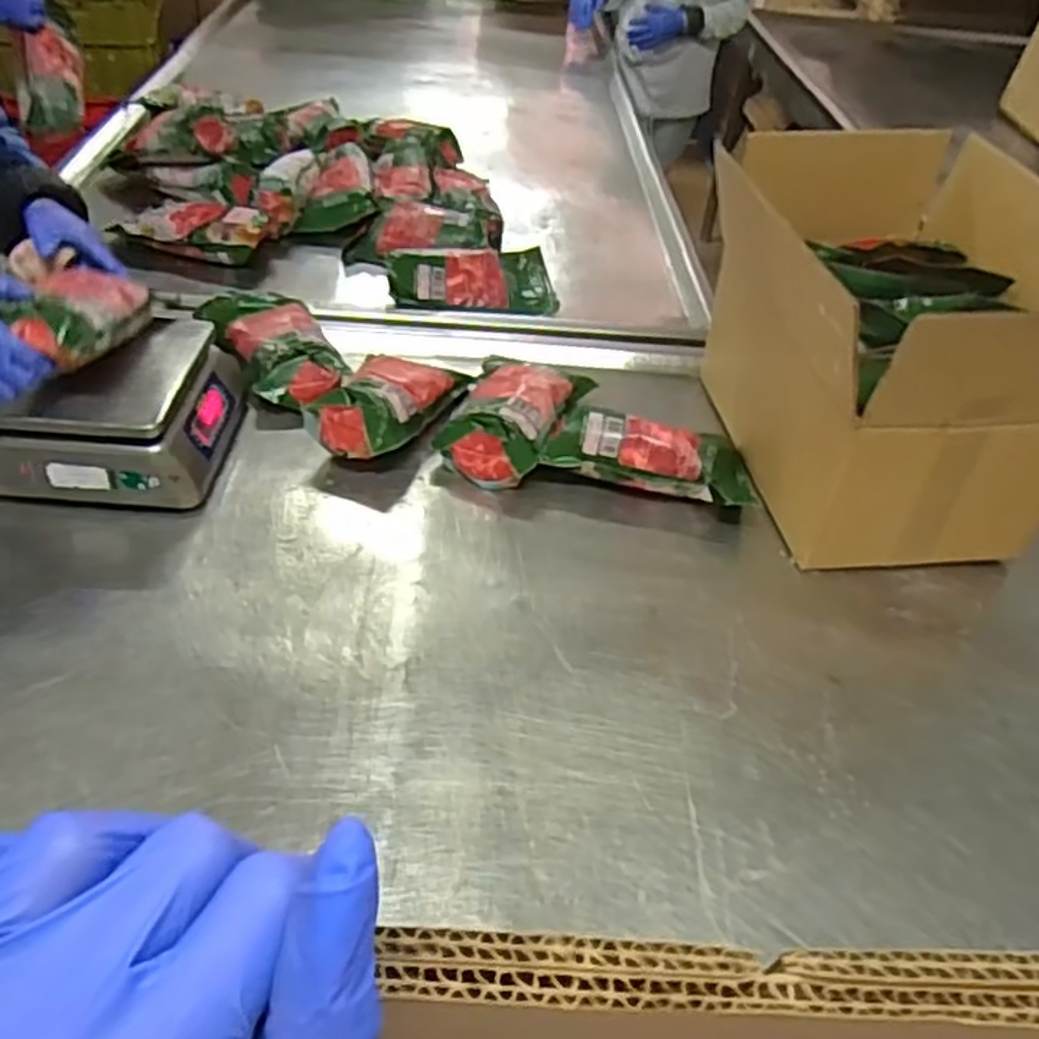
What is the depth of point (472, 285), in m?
1.353
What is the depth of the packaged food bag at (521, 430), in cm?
107.3
